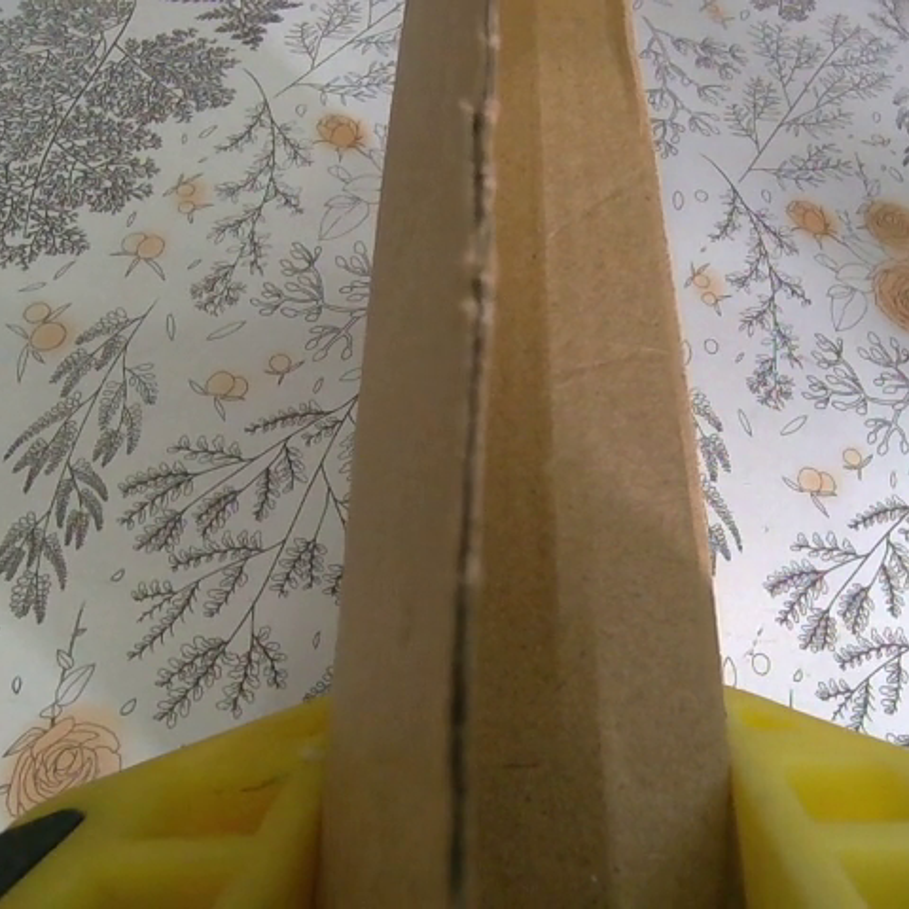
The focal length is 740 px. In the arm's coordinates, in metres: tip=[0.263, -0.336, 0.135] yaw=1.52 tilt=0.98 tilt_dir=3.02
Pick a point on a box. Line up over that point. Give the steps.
Box: at (512, 417)
Where the gripper would land: (532, 725)
Error right in the image: about -0.004 m
Error up in the image: about 0.027 m
Image right, in the arm's axes = (cos(yaw), sin(yaw)) = (cos(1.52), sin(1.52)) = (0.051, 0.999)
Image up, in the arm's axes = (-sin(yaw), cos(yaw)) = (-0.999, 0.051)
Move = error right * image right + error up * image up = -0.004 * (0.051, 0.999) + 0.027 * (-0.999, 0.051) = (-0.027, -0.003) m
New position = tip + move = (0.263, -0.336) + (-0.027, -0.003) = (0.236, -0.339) m
Length of the move = sqrt((-0.027)^2 + (-0.003)^2) = 0.027 m
Lined up before the move (within 0.02 m)? 0.027 >= 0.02, so no
